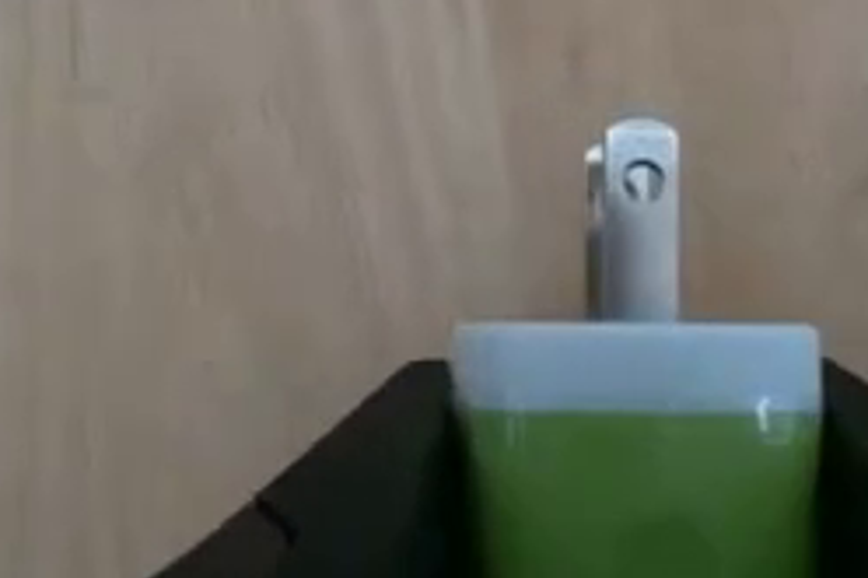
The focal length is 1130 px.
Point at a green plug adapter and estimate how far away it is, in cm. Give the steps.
Location: (635, 576)
Endpoints: (467, 453), (820, 453)
Size in the image = 820 − 467 = 353 px
True size ≈ 2.8 cm
Distance from the camera = focal length × true size ÷ size in the image = 1130 × 2.8 ÷ 353 = 9.0 cm
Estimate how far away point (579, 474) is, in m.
0.085
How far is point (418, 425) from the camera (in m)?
0.087
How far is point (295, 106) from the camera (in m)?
0.125
